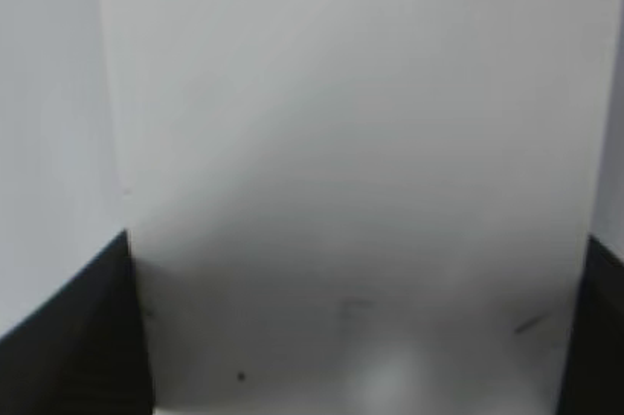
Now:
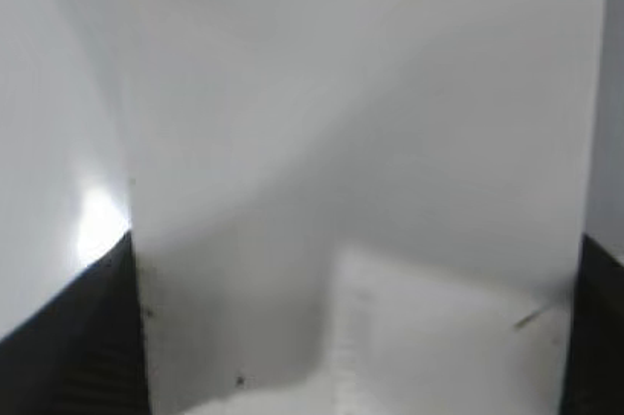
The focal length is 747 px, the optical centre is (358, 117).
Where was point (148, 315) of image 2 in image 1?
moved
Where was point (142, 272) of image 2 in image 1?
on the gripper
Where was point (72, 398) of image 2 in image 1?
on the gripper
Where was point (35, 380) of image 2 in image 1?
on the gripper
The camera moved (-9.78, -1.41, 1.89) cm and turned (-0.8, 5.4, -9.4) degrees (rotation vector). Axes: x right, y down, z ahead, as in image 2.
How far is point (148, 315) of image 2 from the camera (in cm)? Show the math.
In image 1: it moved, so can't triangulate
Estimated depth ≈ 10.3 cm
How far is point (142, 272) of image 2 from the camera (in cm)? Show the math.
In image 1: it moves with the camera, so can't triangulate
Estimated depth ≈ 10.2 cm
